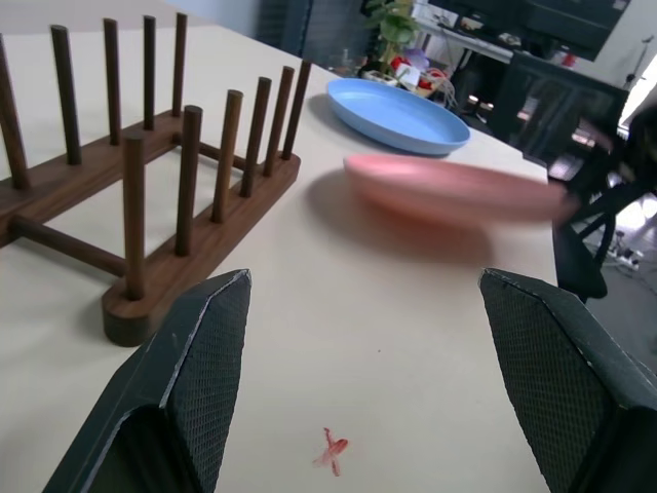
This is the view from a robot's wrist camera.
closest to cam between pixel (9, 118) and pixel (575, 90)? Pixel (9, 118) sits closer.
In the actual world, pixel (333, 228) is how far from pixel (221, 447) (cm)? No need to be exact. Straight line: 23 cm.
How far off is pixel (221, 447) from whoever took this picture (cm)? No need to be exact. Its depth is about 8 cm.
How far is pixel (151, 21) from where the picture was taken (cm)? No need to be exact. Looks like 28 cm.
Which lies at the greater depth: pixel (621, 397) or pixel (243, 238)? Looks like pixel (243, 238).
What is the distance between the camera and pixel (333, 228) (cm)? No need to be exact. 30 cm, roughly.
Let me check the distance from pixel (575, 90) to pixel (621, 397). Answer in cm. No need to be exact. Roughly 142 cm.
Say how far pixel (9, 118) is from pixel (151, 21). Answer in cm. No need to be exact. approx 13 cm
